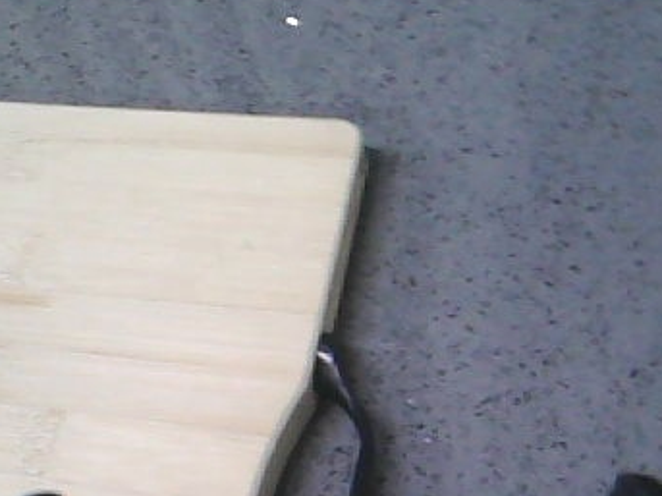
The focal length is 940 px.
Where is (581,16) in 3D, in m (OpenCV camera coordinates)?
(0.095, -0.088, 0.364)

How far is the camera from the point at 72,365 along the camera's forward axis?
272mm

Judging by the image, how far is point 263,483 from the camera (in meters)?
0.245

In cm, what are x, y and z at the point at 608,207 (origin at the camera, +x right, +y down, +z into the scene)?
(9.0, -1.3, 30.7)

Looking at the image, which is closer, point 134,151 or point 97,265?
point 97,265

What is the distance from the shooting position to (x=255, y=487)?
24.2 centimetres

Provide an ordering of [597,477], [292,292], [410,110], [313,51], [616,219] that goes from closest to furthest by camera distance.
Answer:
[597,477] < [292,292] < [616,219] < [410,110] < [313,51]

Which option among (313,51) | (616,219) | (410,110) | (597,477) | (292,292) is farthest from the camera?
(313,51)

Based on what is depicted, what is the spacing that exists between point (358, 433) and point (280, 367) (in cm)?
3.0

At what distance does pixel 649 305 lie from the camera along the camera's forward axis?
0.282 m

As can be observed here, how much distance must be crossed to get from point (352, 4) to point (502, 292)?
0.152 meters

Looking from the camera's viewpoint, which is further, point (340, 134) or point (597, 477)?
point (340, 134)

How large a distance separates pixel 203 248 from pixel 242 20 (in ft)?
0.429

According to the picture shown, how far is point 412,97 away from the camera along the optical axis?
13.74 inches

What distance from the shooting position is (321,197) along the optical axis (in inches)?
11.77

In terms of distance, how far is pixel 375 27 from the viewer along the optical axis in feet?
1.230

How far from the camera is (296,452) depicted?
0.267 meters

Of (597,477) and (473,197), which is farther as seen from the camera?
(473,197)

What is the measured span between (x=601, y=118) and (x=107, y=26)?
201 millimetres

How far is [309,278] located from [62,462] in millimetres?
86

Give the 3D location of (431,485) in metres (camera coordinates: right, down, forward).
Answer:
(0.028, 0.065, 0.256)

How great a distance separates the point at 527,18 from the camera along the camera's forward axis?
14.46 inches

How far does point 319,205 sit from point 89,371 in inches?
3.38
